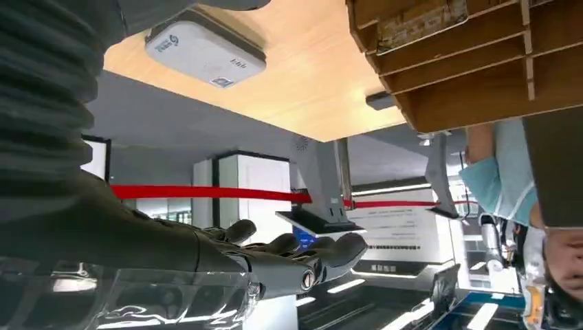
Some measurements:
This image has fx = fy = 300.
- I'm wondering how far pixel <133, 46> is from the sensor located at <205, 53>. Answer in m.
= 0.09
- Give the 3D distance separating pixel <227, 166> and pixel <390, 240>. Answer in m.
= 3.21
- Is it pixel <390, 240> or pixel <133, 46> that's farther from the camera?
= pixel <390, 240>
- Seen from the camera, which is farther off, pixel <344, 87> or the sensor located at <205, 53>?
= pixel <344, 87>
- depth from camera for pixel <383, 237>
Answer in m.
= 5.08
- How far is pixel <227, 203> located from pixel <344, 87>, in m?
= 2.94
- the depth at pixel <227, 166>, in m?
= 3.22
